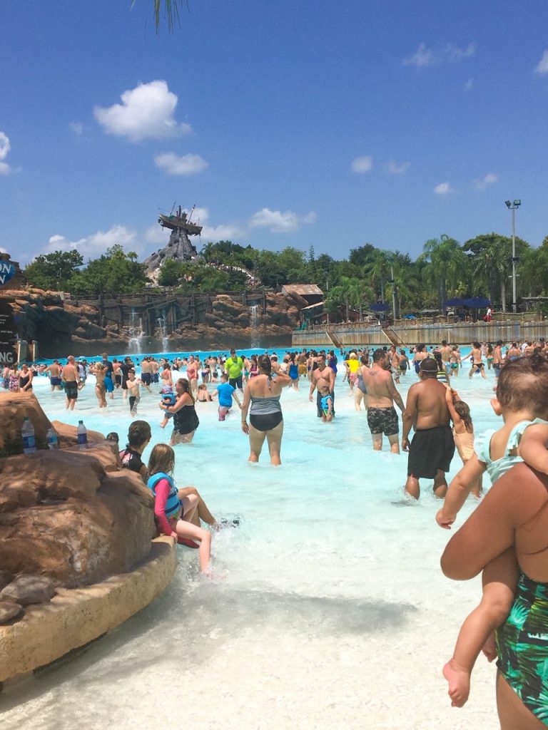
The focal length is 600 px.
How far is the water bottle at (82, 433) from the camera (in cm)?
493.8
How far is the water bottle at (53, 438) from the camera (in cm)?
460.9
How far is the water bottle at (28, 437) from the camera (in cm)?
432.4
